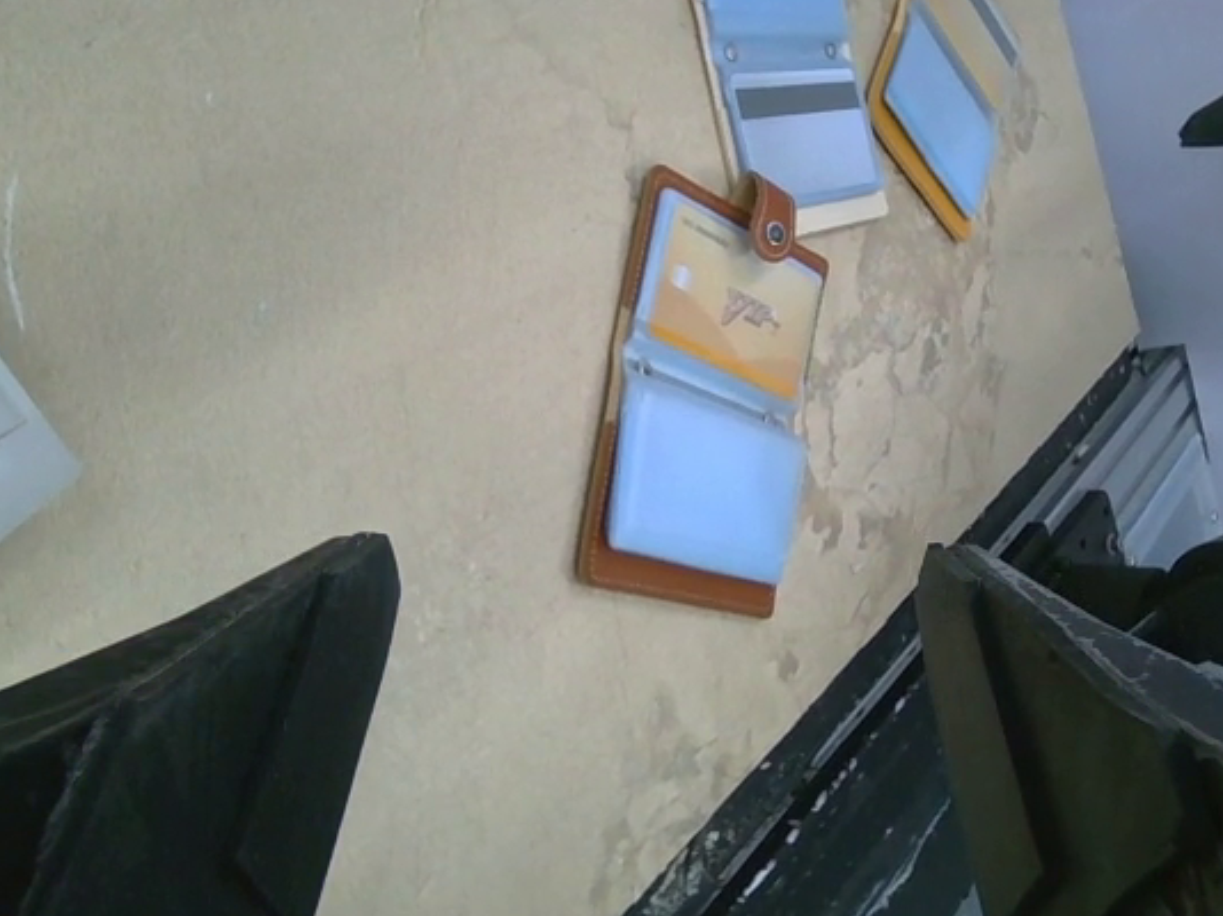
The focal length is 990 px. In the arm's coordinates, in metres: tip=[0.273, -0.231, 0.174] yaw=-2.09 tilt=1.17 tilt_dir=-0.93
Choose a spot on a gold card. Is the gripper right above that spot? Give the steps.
Gold card: pixel (736, 301)
Going straight down, the gripper lands at: (251, 560)
Gap right in the image ≈ 0.175 m
Gap up in the image ≈ 0.103 m
Image right, in the arm's axes = (cos(yaw), sin(yaw)) = (cos(-2.09), sin(-2.09)) = (-0.496, -0.868)
Image up, in the arm's axes = (-sin(yaw), cos(yaw)) = (0.868, -0.496)
Move = gap right × image right + gap up × image up = 0.175 × (-0.496, -0.868) + 0.103 × (0.868, -0.496) = (0.003, -0.203) m
Goal = tip + move = (0.273, -0.231) + (0.003, -0.203) = (0.276, -0.434) m
Length of the move = √(0.003² + (-0.203)²) = 0.203 m
Lined up (within 0.02 m)? 0.203 ≥ 0.02, so no
